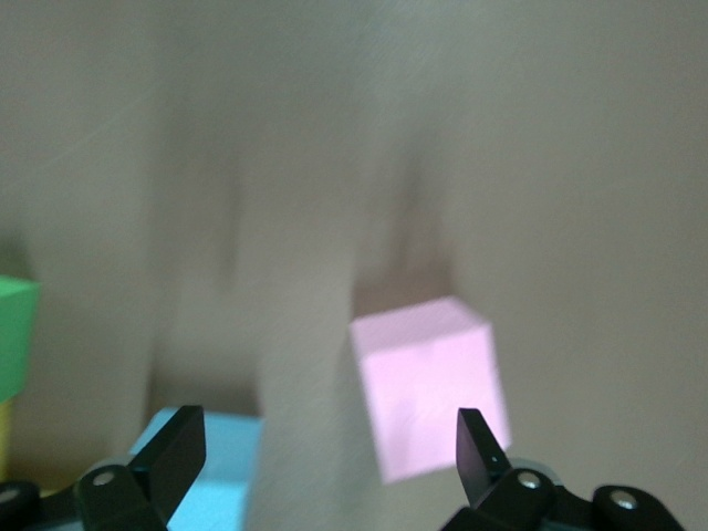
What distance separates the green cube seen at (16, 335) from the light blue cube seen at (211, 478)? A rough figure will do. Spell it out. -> thirteen centimetres
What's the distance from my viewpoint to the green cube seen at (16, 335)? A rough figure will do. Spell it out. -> twenty-two centimetres
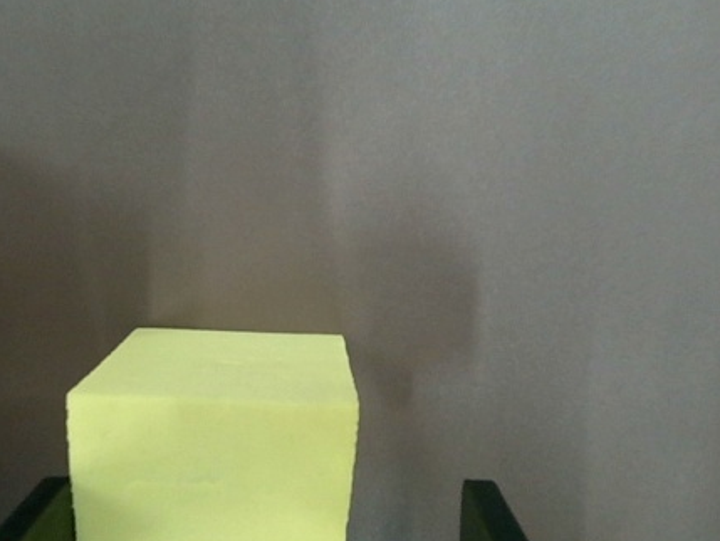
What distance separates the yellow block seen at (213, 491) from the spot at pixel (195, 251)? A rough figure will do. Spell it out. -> eight centimetres
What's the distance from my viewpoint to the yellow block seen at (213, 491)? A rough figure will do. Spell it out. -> fourteen centimetres
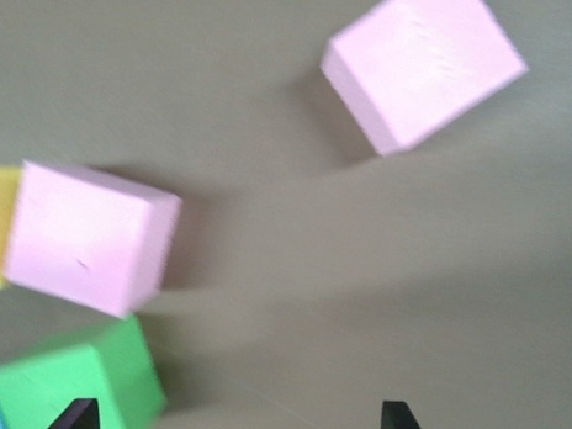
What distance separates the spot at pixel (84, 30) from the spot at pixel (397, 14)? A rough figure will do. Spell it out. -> eighteen centimetres
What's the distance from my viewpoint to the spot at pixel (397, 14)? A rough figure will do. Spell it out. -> twenty-two centimetres
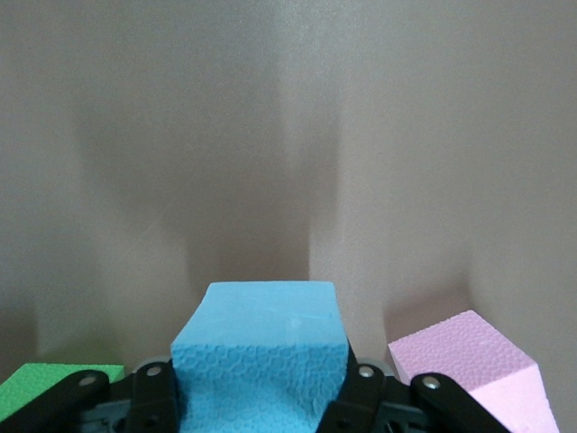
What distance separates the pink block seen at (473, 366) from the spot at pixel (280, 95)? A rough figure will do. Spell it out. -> eighteen centimetres
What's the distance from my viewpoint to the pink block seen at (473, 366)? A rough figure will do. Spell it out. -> nineteen centimetres
